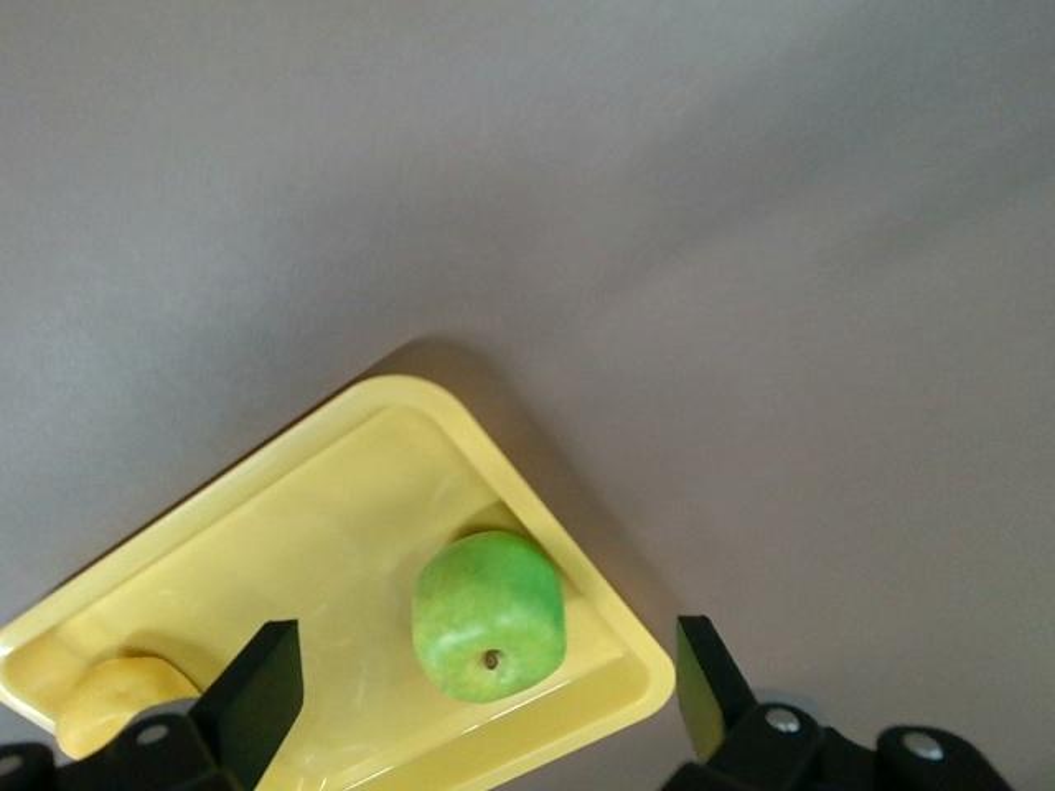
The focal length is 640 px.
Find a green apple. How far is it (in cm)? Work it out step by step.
Pixel: (488, 605)
Opposite edges: (471, 536), (503, 696)
Size in pixels = √((503 - 471)² + (696 - 536)²) = 163 px
Real size ≈ 8.1 cm
Distance from the camera = focal length · real size / size in pixels = 640 · 8.1 / 163 = 31.8 cm
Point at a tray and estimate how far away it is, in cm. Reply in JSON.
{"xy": [317, 531], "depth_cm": 35.2}
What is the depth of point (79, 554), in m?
0.36
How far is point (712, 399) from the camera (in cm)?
32.2
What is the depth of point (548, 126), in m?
0.27
